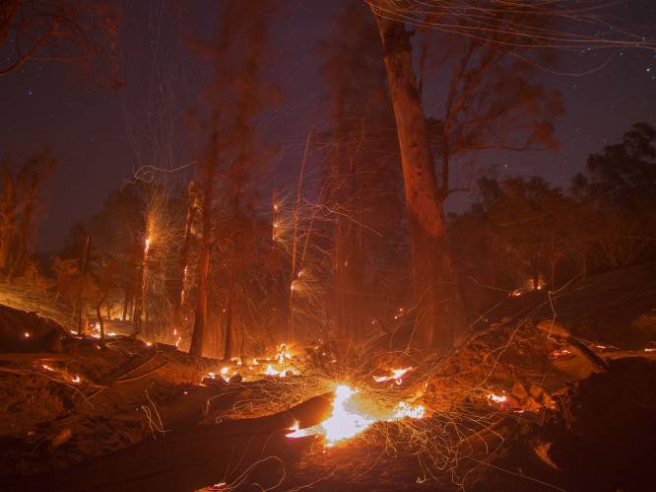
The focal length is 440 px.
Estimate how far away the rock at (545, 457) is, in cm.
427.3
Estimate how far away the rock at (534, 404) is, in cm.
562.9
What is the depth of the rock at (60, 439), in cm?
605.1
